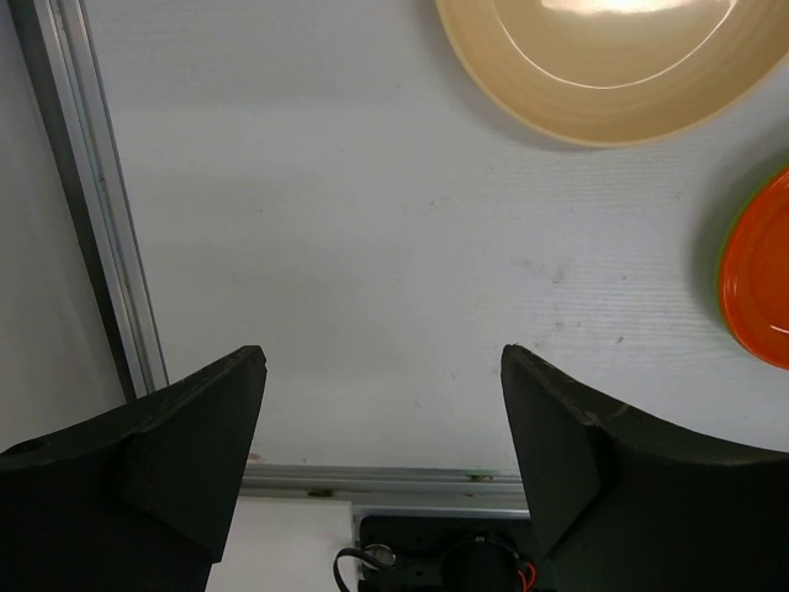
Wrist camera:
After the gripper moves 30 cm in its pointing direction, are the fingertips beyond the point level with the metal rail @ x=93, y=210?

yes

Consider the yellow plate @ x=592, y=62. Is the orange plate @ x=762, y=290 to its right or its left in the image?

right

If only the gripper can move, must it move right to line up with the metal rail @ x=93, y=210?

no

